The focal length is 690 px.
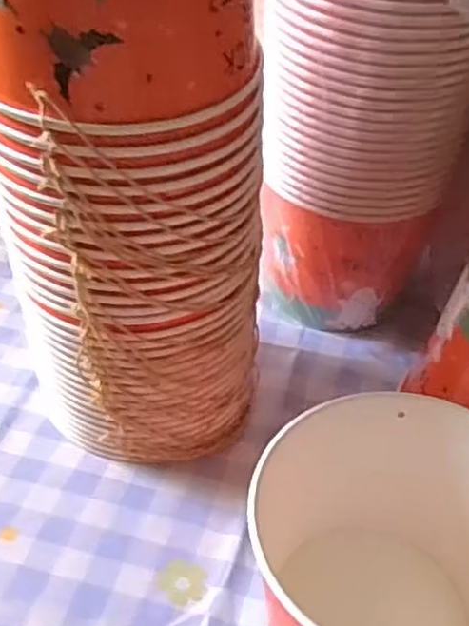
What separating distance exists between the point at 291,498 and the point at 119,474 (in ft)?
0.537

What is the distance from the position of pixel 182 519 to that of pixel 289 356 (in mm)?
185

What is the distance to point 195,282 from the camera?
42.1cm

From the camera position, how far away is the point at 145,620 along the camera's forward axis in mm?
423

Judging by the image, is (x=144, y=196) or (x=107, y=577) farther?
(x=107, y=577)

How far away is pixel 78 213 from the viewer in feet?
1.223

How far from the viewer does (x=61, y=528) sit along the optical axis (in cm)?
47.2

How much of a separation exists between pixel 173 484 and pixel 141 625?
0.111 metres

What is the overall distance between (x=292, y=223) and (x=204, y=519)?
24.9cm

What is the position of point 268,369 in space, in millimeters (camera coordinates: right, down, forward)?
(31, 52, 594)

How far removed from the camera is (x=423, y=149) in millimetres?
501

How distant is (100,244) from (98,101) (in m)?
0.076

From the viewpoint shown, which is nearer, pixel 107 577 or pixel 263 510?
pixel 263 510

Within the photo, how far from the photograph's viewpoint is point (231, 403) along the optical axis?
520 millimetres

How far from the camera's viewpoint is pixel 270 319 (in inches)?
25.31

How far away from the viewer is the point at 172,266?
16.02 inches

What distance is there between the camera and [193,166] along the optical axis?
0.380 m

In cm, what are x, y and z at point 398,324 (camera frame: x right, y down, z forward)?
(15.2, 1.4, 63.0)

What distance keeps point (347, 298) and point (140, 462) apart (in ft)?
0.752

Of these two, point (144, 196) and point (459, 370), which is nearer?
point (144, 196)

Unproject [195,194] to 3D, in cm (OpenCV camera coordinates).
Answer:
(-2.0, -6.2, 38.8)
